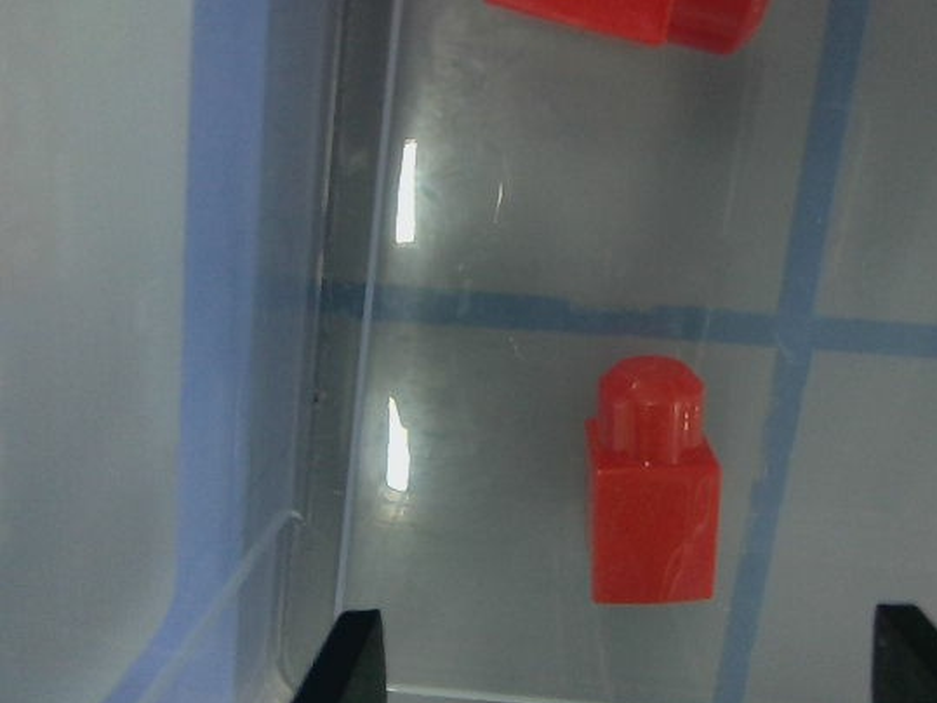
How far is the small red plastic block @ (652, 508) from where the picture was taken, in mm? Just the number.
194
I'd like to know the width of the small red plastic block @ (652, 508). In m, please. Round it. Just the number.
0.03
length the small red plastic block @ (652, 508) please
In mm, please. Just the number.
61
